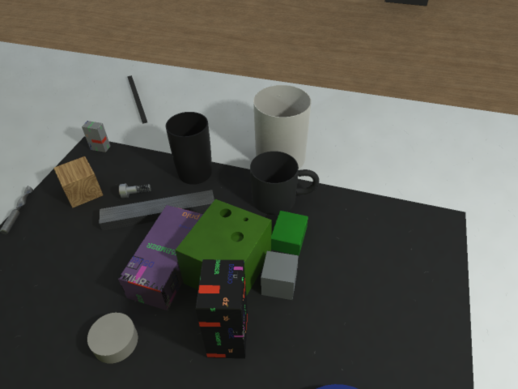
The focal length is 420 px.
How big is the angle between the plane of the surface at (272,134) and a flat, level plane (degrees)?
89
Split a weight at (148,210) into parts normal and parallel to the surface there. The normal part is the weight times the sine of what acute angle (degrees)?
89
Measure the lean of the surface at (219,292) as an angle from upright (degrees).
90
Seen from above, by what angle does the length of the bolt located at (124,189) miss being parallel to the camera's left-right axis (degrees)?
9
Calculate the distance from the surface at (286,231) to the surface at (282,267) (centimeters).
7.3
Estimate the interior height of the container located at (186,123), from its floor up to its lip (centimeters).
9.5
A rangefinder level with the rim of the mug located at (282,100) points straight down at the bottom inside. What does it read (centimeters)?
11.4
